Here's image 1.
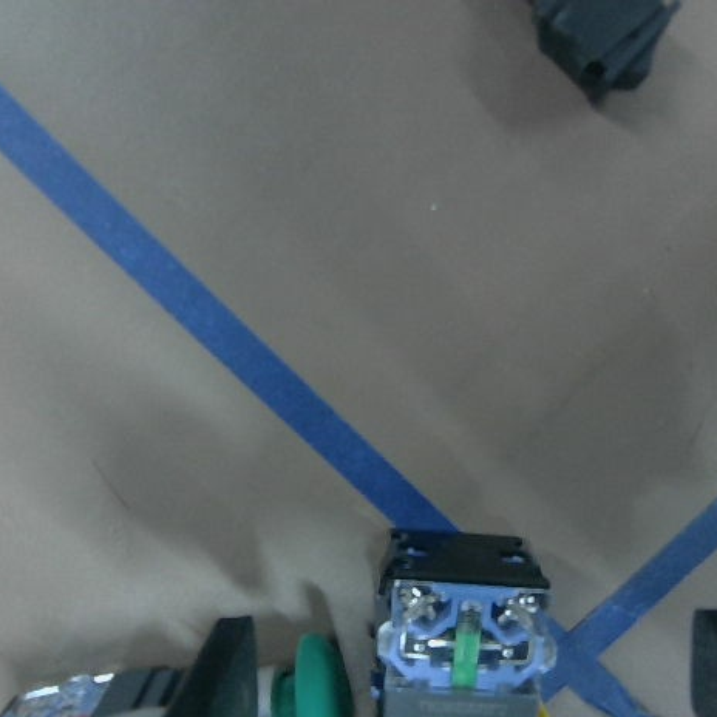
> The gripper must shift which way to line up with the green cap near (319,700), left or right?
Going by the photo, left.
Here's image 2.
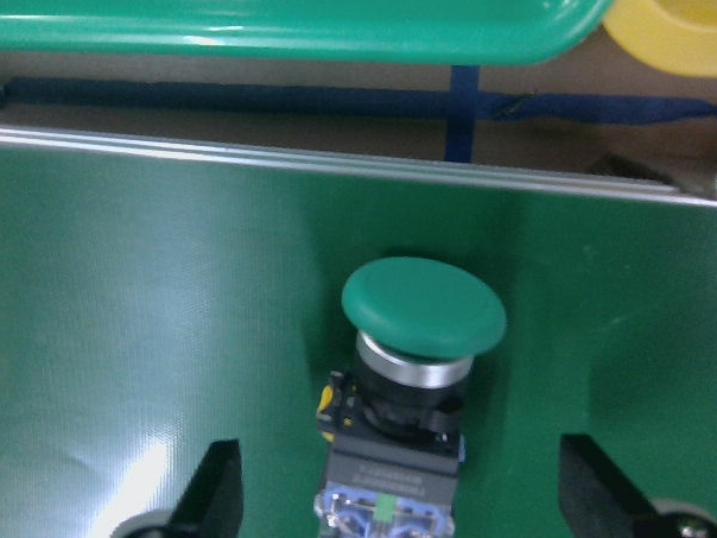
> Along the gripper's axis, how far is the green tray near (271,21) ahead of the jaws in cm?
That'd be 2.5 centimetres.
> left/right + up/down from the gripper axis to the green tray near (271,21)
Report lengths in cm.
3.8 centimetres to the left and 12.7 centimetres up in the tool frame.
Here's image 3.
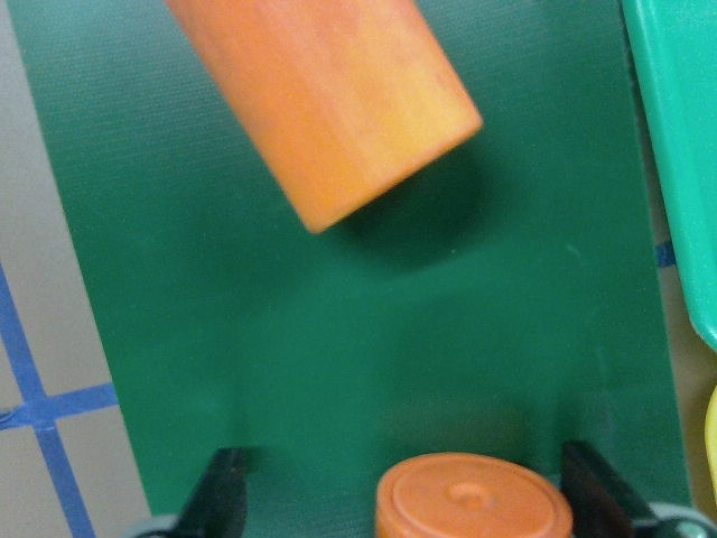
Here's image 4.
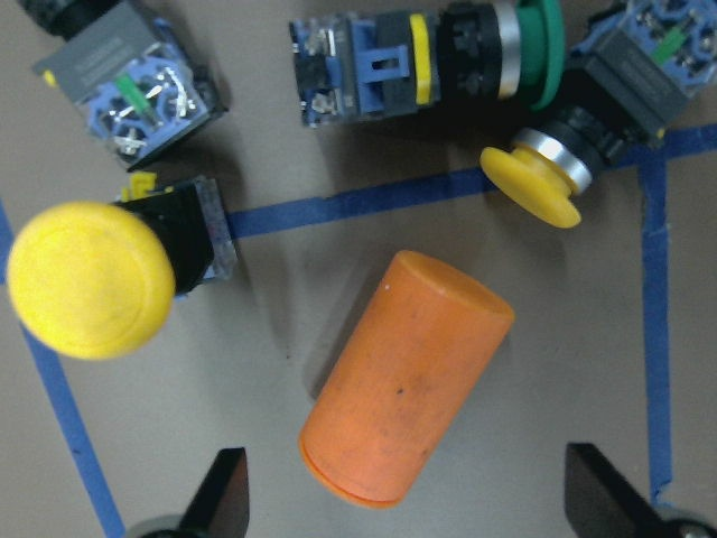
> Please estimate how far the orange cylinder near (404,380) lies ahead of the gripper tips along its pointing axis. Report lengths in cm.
Roughly 0.8 centimetres.
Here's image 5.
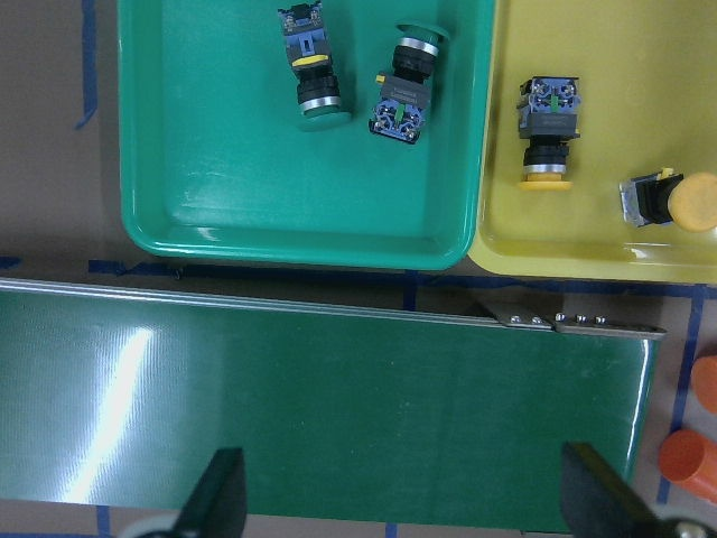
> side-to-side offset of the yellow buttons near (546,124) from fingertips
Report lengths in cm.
For the yellow buttons near (546,124): 11.7 centimetres to the right.
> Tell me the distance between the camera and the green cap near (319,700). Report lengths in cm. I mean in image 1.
Its depth is about 15.1 centimetres.
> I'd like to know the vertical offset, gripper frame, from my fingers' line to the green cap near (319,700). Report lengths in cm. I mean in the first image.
Moving 1.1 centimetres down aligns it.
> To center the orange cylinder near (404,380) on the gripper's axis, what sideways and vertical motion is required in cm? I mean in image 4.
0.1 centimetres to the right and 2.2 centimetres up, then it's aligned.
